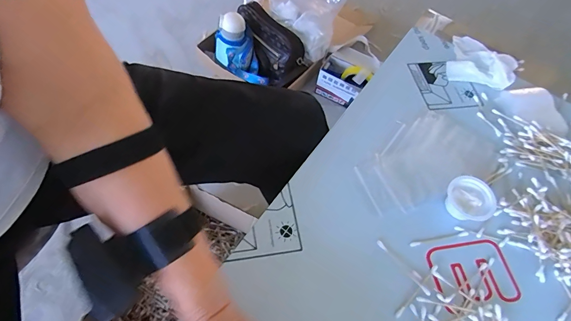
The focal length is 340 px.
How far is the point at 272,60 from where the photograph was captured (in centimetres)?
100.4

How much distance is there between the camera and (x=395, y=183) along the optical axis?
1.372 feet

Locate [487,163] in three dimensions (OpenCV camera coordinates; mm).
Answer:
(265, 3, 443)

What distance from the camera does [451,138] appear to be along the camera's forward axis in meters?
0.457

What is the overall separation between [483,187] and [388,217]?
0.386 ft

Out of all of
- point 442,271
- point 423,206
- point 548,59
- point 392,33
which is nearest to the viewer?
point 442,271

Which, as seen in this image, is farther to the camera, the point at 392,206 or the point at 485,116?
the point at 485,116

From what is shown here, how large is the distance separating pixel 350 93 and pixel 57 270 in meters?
0.870

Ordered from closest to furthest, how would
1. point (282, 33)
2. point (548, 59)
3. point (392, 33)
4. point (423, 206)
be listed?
point (423, 206)
point (282, 33)
point (392, 33)
point (548, 59)

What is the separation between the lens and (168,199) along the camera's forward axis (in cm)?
27.7

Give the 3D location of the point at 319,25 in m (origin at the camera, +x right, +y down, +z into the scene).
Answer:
(0.097, -0.388, 0.971)

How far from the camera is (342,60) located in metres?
1.042

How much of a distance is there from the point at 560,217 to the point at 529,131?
12.8 centimetres

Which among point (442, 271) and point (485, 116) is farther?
point (485, 116)

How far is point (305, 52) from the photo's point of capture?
1019 mm

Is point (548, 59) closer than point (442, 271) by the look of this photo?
No

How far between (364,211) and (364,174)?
0.048 metres

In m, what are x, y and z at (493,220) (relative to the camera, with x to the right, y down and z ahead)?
(0.246, 0.071, 0.400)

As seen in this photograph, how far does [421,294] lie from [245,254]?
0.190 meters

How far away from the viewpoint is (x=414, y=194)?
414 mm

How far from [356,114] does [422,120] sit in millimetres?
92

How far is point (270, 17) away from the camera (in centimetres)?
100.3

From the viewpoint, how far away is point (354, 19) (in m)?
1.240
